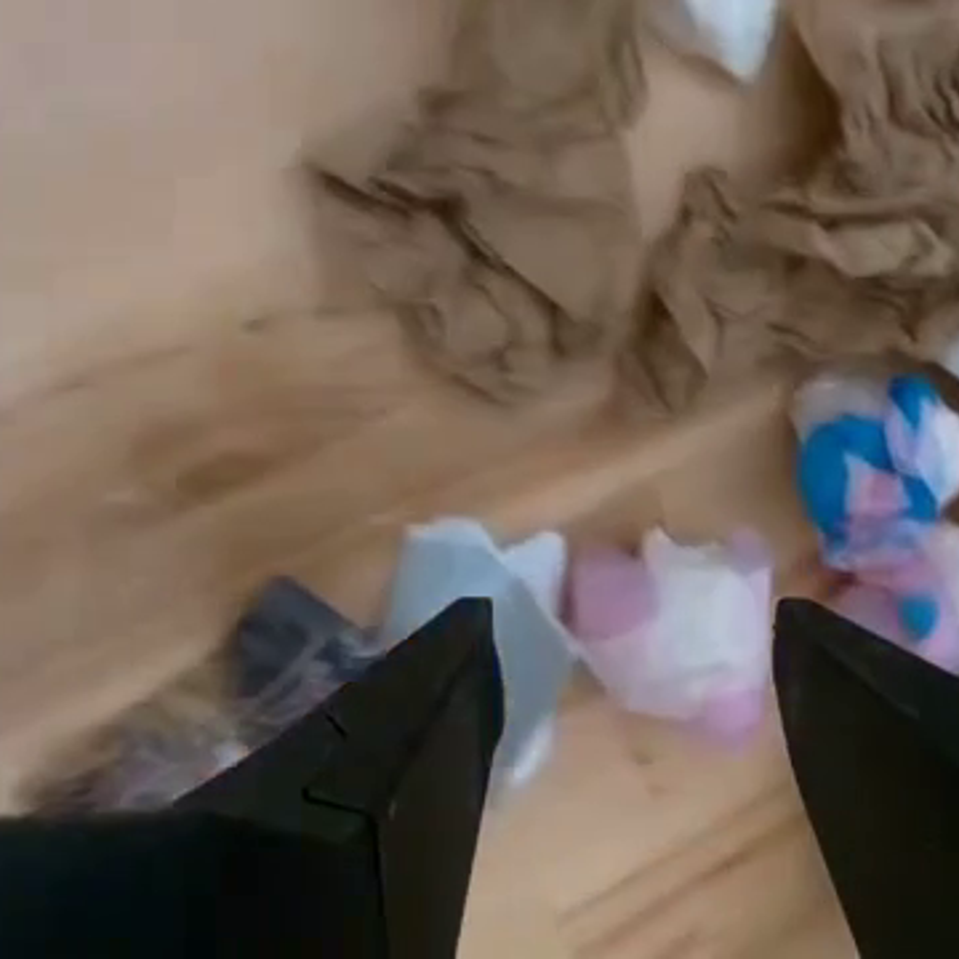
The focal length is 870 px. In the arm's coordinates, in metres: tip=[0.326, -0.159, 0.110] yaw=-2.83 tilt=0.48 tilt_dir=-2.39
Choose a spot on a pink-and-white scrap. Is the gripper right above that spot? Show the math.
Pink-and-white scrap: at (677, 627)
Spot straight below the gripper: (413, 506)
Gap right in the image ≈ 0.058 m
Gap up in the image ≈ -0.030 m
Image right, in the arm's axes = (cos(yaw), sin(yaw)) = (cos(-2.83), sin(-2.83)) = (-0.952, -0.307)
Image up, in the arm's axes = (-sin(yaw), cos(yaw)) = (0.307, -0.952)
Move = gap right · image right + gap up · image up = 0.058 · (-0.952, -0.307) + (-0.030) · (0.307, -0.952) = (-0.064, 0.011) m
Goal = tip + move = (0.326, -0.159) + (-0.064, 0.011) = (0.262, -0.148) m
Length of the move = √((-0.064)² + 0.011²) = 0.065 m
Lined up (within 0.02 m)? 0.065 ≥ 0.02, so no
